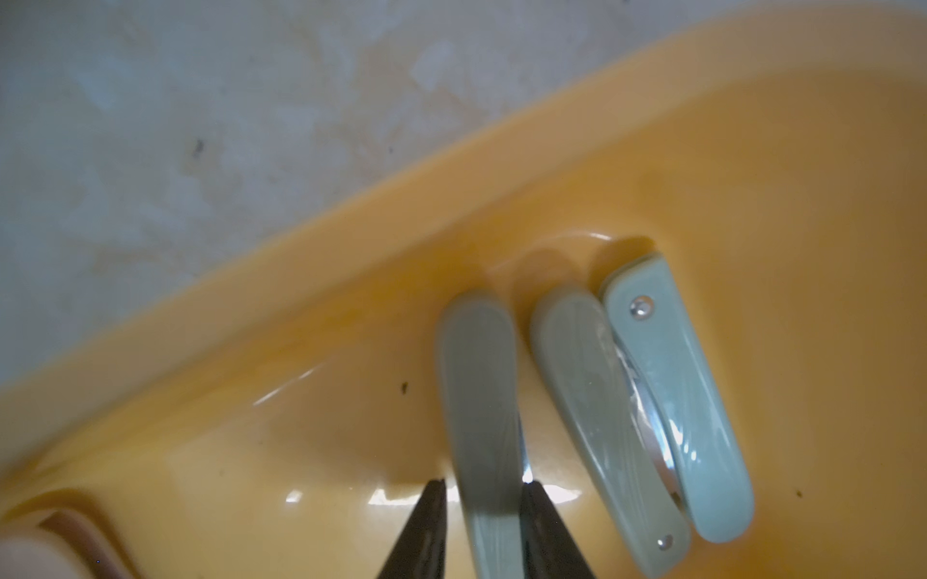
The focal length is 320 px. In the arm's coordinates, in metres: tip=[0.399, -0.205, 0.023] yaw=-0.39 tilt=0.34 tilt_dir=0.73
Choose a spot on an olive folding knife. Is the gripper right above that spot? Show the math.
Olive folding knife: pixel (597, 411)
Spot straight below the gripper: (471, 484)
Error right in the picture ≈ 0.037 m
Error up in the picture ≈ 0.020 m
Picture right, in the arm's axes = (cos(yaw), sin(yaw)) = (cos(-0.39), sin(-0.39)) = (0.925, -0.380)
Picture up, in the arm's axes = (-sin(yaw), cos(yaw)) = (0.380, 0.925)
Move = error right · picture right + error up · picture up = 0.037 · (0.925, -0.380) + 0.020 · (0.380, 0.925) = (0.042, 0.004) m
Target = tip + move = (0.399, -0.205) + (0.042, 0.004) = (0.441, -0.201) m
Length of the move = √(0.042² + 0.004²) = 0.042 m
Lined up (within 0.02 m)? 0.042 ≥ 0.02, so no
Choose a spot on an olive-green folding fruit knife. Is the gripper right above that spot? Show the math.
Olive-green folding fruit knife: pixel (481, 402)
Spot straight below the gripper: (471, 484)
Error right in the picture ≈ 0.001 m
Error up in the picture ≈ 0.029 m
Picture right, in the arm's axes = (cos(yaw), sin(yaw)) = (cos(-0.39), sin(-0.39)) = (0.925, -0.380)
Picture up, in the arm's axes = (-sin(yaw), cos(yaw)) = (0.380, 0.925)
Move = error right · picture right + error up · picture up = 0.001 · (0.925, -0.380) + 0.029 · (0.380, 0.925) = (0.012, 0.026) m
Target = tip + move = (0.399, -0.205) + (0.012, 0.026) = (0.411, -0.179) m
Length of the move = √(0.012² + 0.026²) = 0.029 m
Lined up (within 0.02 m)? 0.029 ≥ 0.02, so no
